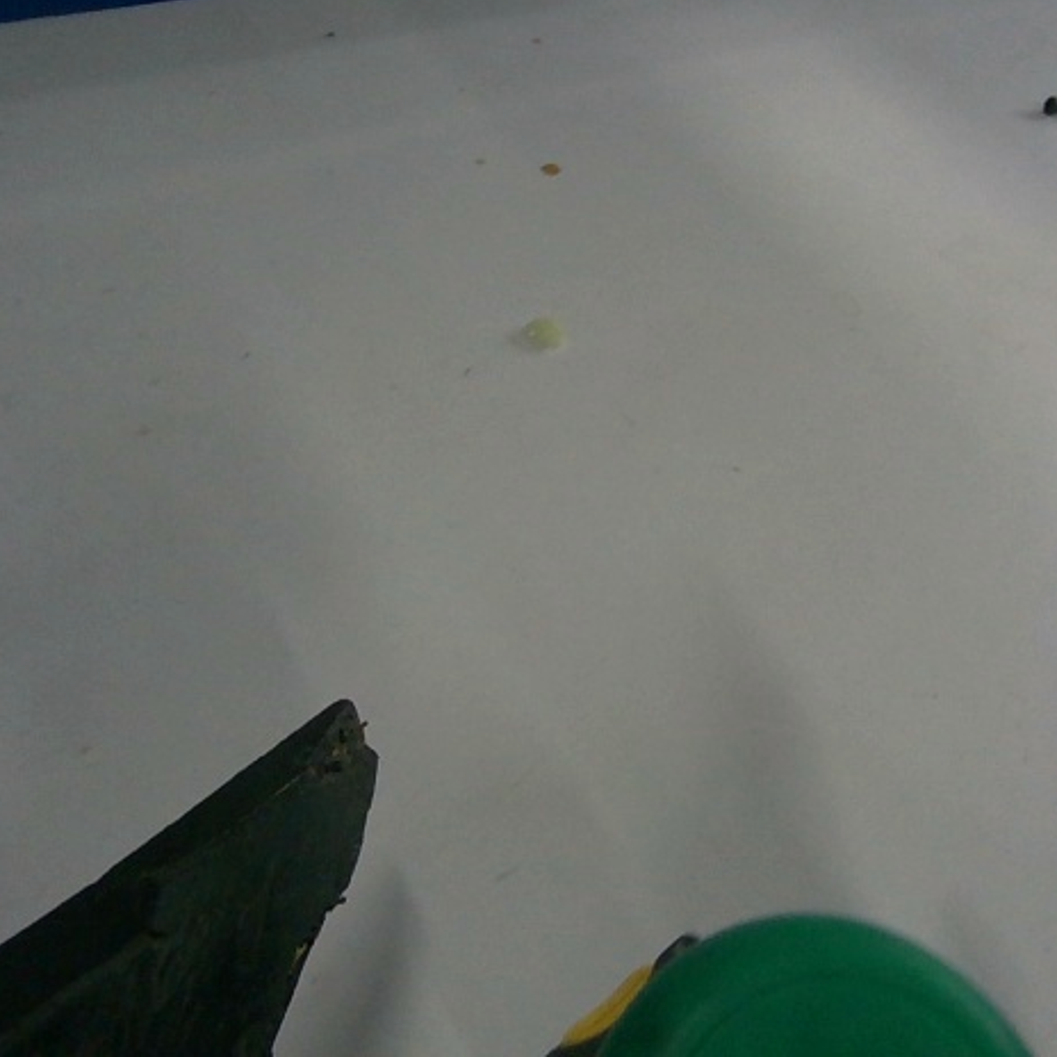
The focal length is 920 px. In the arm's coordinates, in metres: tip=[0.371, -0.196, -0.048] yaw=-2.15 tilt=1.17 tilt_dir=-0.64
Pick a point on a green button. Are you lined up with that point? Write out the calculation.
Green button: at (832, 992)
Where the gripper would land if lowered straight down: (669, 887)
Offset right in the image ≈ 0.003 m
Offset up in the image ≈ -0.028 m
Image right, in the arm's axes = (cos(yaw), sin(yaw)) = (cos(-2.15), sin(-2.15)) = (-0.547, -0.837)
Image up, in the arm's axes = (-sin(yaw), cos(yaw)) = (0.837, -0.547)
Move = offset right * image right + offset up * image up = 0.003 * (-0.547, -0.837) + (-0.028) * (0.837, -0.547) = (-0.025, 0.013) m
New position = tip + move = (0.371, -0.196) + (-0.025, 0.013) = (0.346, -0.183) m
Length of the move = sqrt((-0.025)^2 + 0.013^2) = 0.028 m
Lined up (within 0.02 m)? 0.028 >= 0.02, so no
